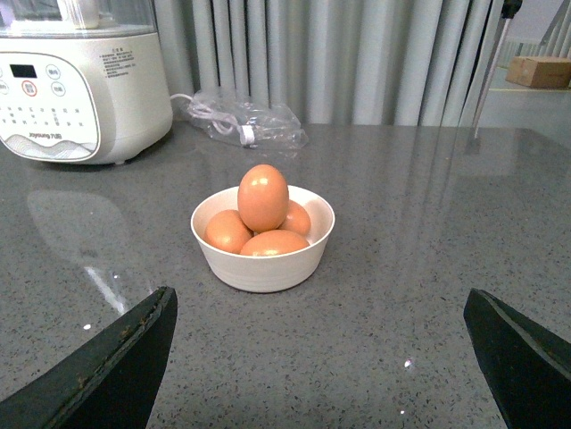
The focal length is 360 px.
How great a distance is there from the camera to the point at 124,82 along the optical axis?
17.97 inches

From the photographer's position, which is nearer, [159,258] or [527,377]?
[527,377]

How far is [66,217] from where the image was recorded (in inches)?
15.26

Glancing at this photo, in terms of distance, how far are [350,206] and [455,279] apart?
0.148 meters

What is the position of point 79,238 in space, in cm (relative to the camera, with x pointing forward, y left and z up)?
(35.3, 20.7, -1.9)

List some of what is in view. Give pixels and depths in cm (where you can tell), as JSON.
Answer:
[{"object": "clear bag", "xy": [242, 121]}, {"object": "pleated curtain", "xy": [357, 54], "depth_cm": 66.1}, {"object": "egg", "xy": [263, 197], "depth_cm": 27.8}, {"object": "bowl", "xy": [263, 269], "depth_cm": 25.7}]

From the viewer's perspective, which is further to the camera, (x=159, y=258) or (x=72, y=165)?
(x=72, y=165)

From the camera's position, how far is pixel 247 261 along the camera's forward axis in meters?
0.252

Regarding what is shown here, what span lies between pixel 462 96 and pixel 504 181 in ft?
0.888

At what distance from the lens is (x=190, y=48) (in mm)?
662

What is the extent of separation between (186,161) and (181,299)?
0.977 feet

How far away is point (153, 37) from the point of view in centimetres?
51.8

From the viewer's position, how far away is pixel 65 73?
16.22 inches

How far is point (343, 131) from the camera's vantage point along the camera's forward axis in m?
0.660

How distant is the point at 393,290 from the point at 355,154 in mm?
317

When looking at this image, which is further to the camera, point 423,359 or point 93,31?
point 93,31

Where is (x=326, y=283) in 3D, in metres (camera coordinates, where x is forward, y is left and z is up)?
(0.296, -0.034, -0.054)

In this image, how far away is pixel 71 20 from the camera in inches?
16.72
